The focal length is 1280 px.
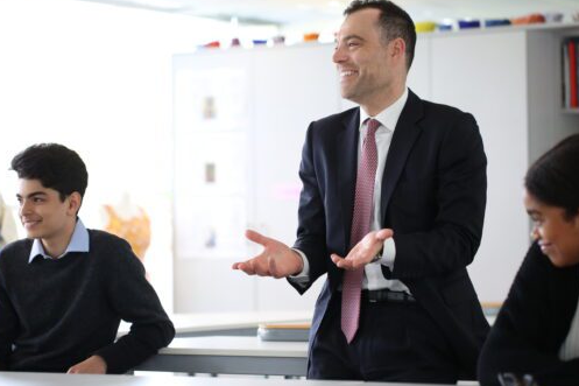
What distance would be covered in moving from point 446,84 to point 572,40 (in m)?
0.79

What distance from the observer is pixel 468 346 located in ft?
10.3

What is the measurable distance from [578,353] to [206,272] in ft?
19.5

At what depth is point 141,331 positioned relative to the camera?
3.93 meters

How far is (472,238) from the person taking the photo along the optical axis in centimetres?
316

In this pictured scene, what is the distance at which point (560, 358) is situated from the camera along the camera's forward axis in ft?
9.27

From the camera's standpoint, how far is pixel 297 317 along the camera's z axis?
5448 millimetres

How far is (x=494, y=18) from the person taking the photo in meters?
8.42

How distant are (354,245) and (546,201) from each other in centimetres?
65

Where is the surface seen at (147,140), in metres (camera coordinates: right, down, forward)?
(-1.01, -0.37, 9.09)

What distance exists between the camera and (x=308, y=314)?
5722 mm

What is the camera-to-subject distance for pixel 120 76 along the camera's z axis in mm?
8834

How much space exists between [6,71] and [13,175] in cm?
65

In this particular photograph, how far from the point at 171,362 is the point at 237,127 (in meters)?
4.51

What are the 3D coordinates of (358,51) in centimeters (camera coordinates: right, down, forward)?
(18, -37, 333)

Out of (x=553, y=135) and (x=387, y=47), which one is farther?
(x=553, y=135)

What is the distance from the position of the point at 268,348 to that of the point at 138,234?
12.6 feet

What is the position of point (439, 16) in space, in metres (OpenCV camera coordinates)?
(1.03, -1.20, 8.78)

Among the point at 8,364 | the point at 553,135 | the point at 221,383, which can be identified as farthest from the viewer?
the point at 553,135

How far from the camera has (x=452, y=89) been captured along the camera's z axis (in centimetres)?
772

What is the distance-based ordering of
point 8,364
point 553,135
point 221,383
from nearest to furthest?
point 221,383, point 8,364, point 553,135

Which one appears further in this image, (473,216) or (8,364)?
(8,364)

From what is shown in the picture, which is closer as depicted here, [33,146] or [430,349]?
[430,349]
